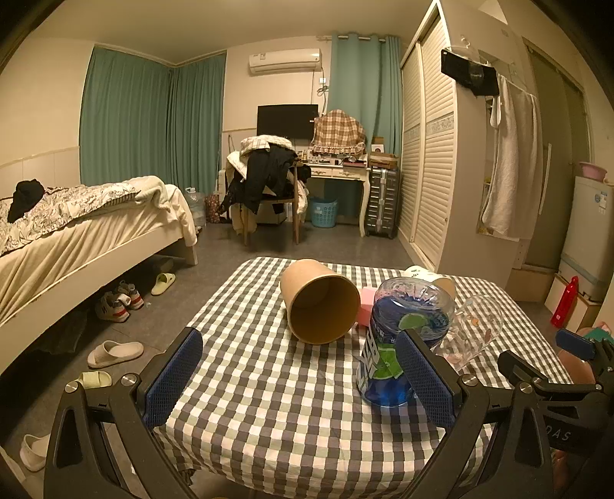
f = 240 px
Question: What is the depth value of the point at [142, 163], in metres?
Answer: 2.448 metres.

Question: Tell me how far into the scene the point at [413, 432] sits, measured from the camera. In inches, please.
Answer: 6.0 inches.

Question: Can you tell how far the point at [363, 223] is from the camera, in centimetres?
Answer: 234.8 centimetres.

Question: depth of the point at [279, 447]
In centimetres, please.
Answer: 14.6 centimetres.

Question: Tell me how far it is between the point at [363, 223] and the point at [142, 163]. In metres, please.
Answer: 2.914 metres.

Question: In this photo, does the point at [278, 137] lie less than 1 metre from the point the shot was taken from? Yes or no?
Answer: No.

